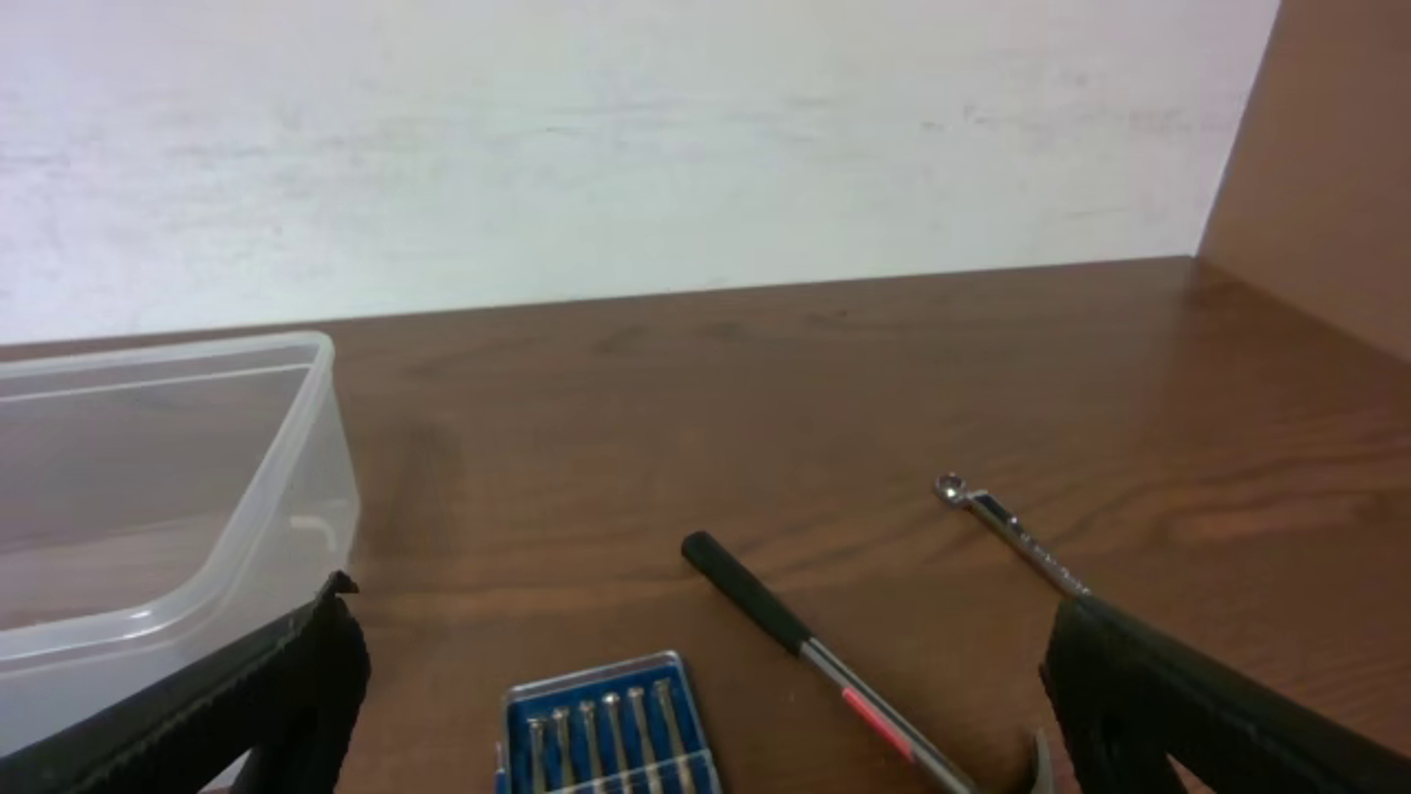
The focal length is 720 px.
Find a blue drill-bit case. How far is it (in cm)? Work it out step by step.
Position in the image: (596, 684)
Opposite edges: (505, 722), (699, 722)
Apparent size = 699 − 505 = 194 px
True size ≈ 7.4 cm
Distance from the camera = focal length × true size / apparent size = 720 × 7.4 / 194 = 27.5 cm
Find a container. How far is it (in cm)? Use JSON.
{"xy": [179, 488], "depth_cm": 35.7}
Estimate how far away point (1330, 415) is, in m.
0.436
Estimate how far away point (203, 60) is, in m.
0.478
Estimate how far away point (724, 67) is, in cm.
52.5
